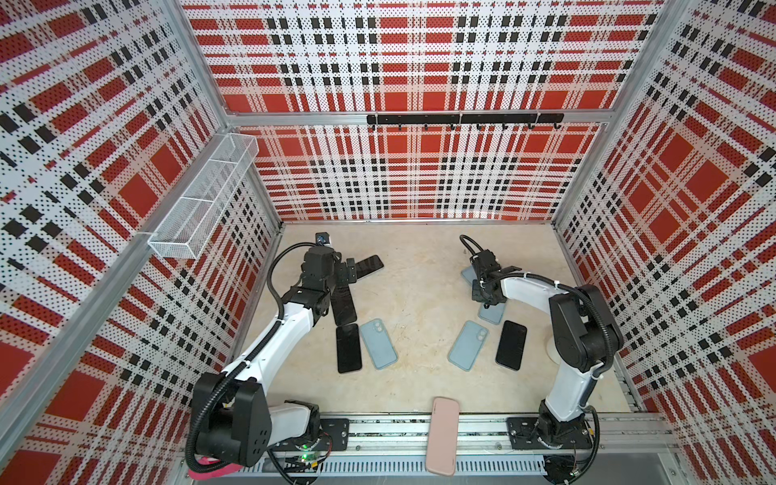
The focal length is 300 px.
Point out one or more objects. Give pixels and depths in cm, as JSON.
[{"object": "black hook rail", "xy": [396, 119], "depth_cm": 89.4}, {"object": "pink phone case", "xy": [442, 445], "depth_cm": 71.8}, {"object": "white wire basket", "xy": [178, 234], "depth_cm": 68.7}]
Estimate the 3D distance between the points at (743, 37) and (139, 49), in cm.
124.0
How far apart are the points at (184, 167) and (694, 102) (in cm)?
124.2
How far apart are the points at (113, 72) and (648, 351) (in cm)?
141.7
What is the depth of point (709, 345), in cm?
65.3
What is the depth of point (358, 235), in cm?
121.5
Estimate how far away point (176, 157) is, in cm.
74.0
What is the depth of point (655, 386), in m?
0.798
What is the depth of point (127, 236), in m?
0.607
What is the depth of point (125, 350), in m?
0.599
